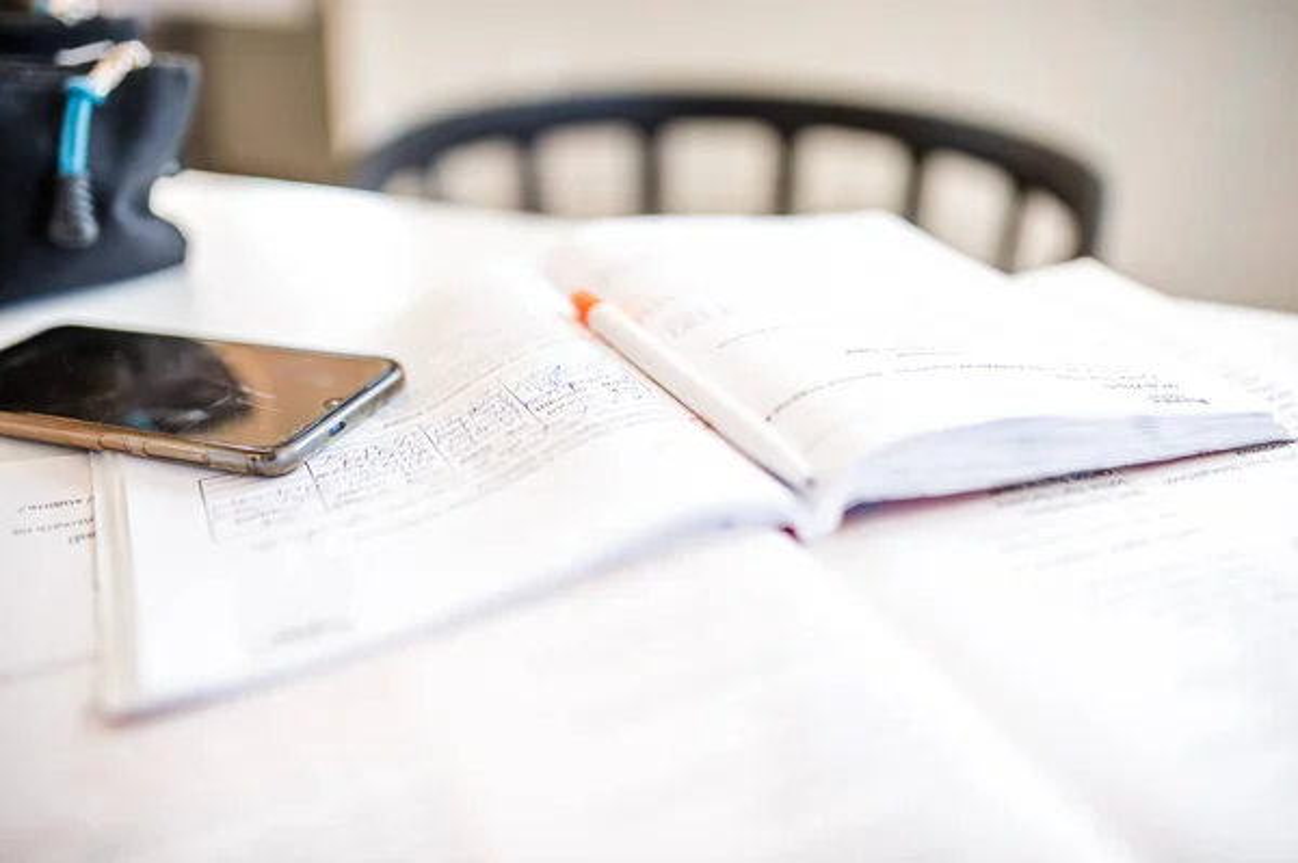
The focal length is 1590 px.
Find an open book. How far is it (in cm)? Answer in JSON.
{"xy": [615, 442], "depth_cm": 49.9}
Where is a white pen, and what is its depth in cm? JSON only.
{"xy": [695, 390], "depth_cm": 53.4}
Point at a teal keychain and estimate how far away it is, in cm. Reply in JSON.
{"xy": [78, 143], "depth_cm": 67.9}
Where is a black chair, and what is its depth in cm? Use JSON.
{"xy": [788, 133], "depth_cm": 106.8}
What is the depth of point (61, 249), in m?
0.694
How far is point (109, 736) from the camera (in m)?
0.422
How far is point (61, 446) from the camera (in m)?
0.539
